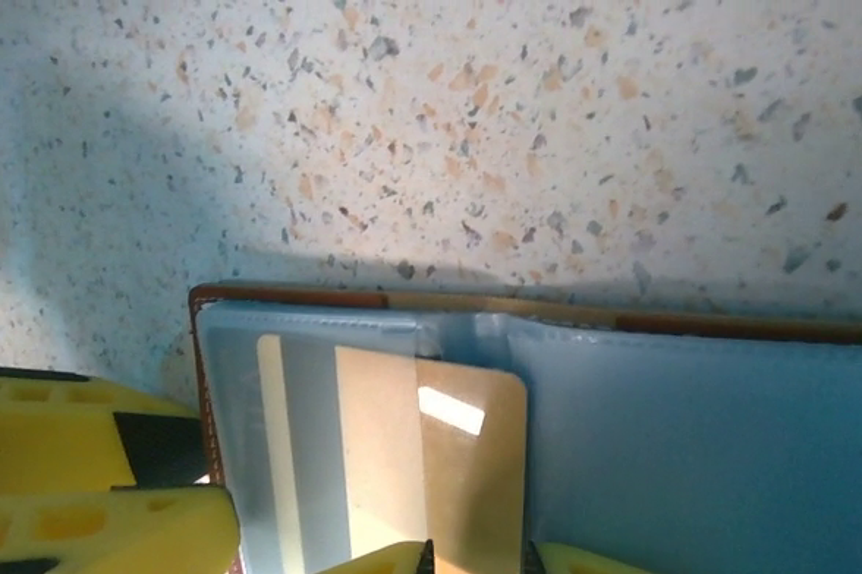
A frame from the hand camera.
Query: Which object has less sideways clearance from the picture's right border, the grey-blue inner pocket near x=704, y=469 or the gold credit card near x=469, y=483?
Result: the grey-blue inner pocket
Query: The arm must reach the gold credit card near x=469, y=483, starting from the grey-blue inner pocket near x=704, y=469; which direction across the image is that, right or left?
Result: left
